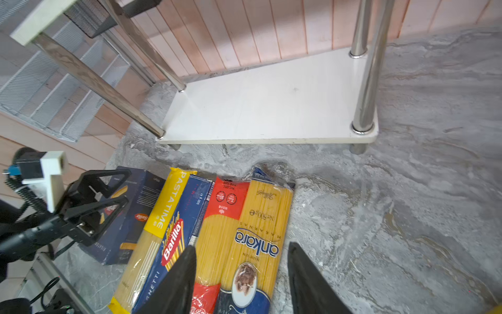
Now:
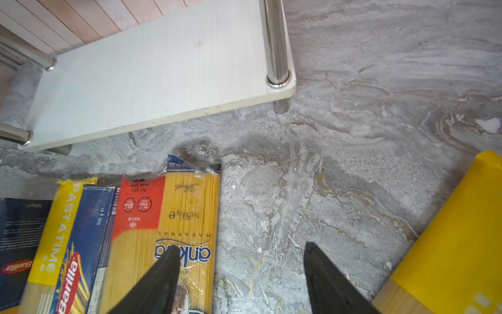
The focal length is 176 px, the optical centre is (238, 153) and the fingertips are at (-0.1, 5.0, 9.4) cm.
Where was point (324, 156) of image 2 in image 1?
[396, 200]
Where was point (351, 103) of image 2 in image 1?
[432, 158]
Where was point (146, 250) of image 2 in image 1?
[228, 233]
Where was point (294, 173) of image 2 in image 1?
[363, 208]
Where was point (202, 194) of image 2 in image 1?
[278, 203]
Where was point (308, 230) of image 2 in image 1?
[371, 260]
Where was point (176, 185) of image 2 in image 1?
[258, 191]
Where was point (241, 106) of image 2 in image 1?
[324, 142]
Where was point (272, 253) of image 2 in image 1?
[332, 269]
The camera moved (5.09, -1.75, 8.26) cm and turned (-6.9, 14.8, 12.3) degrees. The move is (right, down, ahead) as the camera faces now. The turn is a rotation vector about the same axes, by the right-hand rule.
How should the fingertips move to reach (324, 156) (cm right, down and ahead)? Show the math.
Match in image 1: (396, 200)
Lens distortion: small
With the camera's turn undone = (396, 200) rotated by (6.9, -14.8, -12.3) degrees = (330, 148)
Disparity in y = 148 − 156 = -8 px, too small to triangulate
Depth by eye ≈ 24.1 cm
Right of the camera = (x − centre x) × depth / focal length = (324 − 238) × 24.1 / 176 = 11.8 cm
Down from the camera = (y − centre y) × depth / focal length = (156 − 153) × 24.1 / 176 = 0.4 cm
Offset = (right, down, depth) − fingertips = (11.8, 0.4, 24.1) − (-0.1, 5.0, 9.4) = (11.9, -4.6, 14.7) cm
If I closed now, would that point be between the fingertips? no
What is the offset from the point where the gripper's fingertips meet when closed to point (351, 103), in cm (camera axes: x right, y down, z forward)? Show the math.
Match in image 1: (432, 158)
Lens distortion: small
With the camera's turn undone = (432, 158) rotated by (6.9, -14.8, -12.3) degrees = (350, 108)
Disparity in y = 108 − 103 = 5 px, too small to triangulate
Depth by eye ≈ 25.2 cm
Right of the camera ≈ 16.2 cm
Down from the camera ≈ -6.9 cm
Offset = (right, down, depth) − fingertips = (16.2, -6.9, 25.2) − (-0.1, 5.0, 9.4) = (16.3, -11.9, 15.8) cm
If I closed now, would that point be between the fingertips? no
